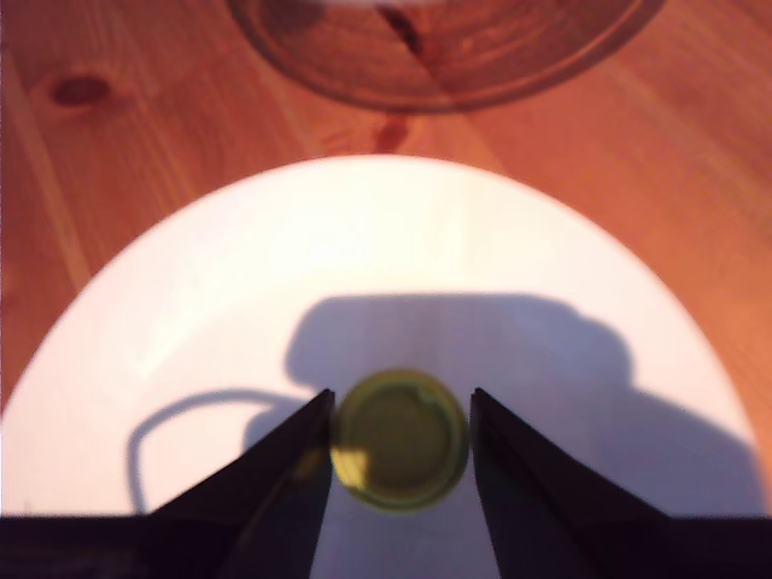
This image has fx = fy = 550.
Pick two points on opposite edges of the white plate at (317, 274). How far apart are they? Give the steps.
Real size ≈ 18.1 cm
Edge pixels: (49, 334), (702, 335)
Apparent size = √((702 - 49)² + (335 - 334)²) = 653 px
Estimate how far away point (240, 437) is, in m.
0.159
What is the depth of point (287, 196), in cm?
17.1
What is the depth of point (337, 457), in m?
0.117
